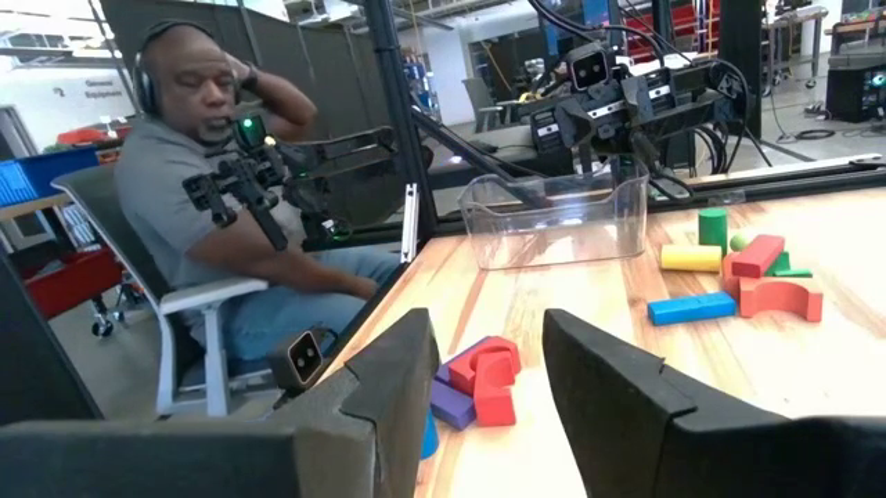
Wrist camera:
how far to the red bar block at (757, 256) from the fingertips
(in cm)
43.6 cm
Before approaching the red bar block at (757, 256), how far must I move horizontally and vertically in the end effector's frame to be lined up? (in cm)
28.8 cm to the right, then 10.1 cm down
